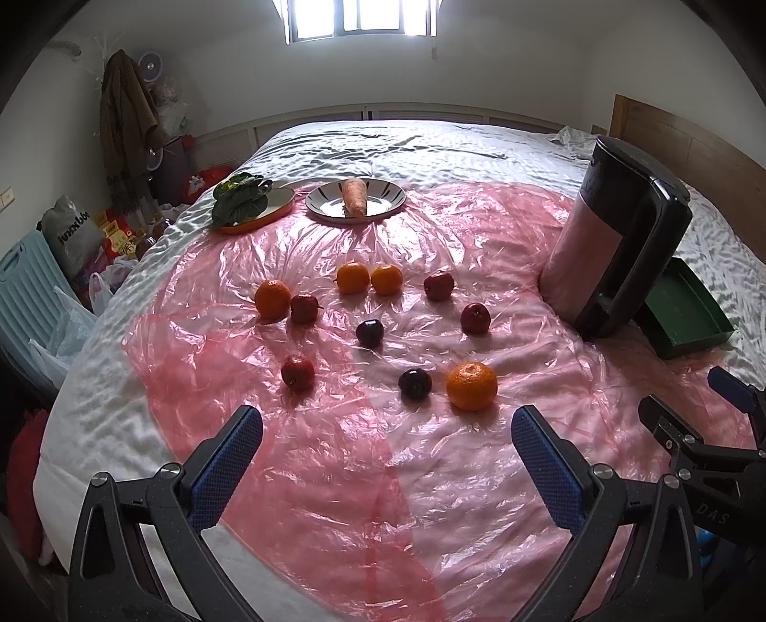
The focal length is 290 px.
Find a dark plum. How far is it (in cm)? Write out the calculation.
Pixel: (415, 383)
Endpoints: (399, 390), (431, 381)
Size in pixels = √((431 − 399)² + (390 − 381)²) = 33 px
Real size ≈ 2.9 cm
Depth = focal length × real size / size in pixels = 290 × 2.9 / 33 = 25.5 cm
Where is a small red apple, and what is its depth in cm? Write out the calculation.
Pixel: (304, 307)
Endpoints: (305, 295), (305, 325)
Size in pixels = 325 − 295 = 30 px
Real size ≈ 3.4 cm
Depth = focal length × real size / size in pixels = 290 × 3.4 / 30 = 32.9 cm
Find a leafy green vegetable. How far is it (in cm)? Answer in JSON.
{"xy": [242, 197], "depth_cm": 47.6}
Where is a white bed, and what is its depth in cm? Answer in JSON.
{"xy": [431, 144], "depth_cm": 87.0}
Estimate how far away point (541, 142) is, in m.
1.064
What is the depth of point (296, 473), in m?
0.195
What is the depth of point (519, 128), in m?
1.653
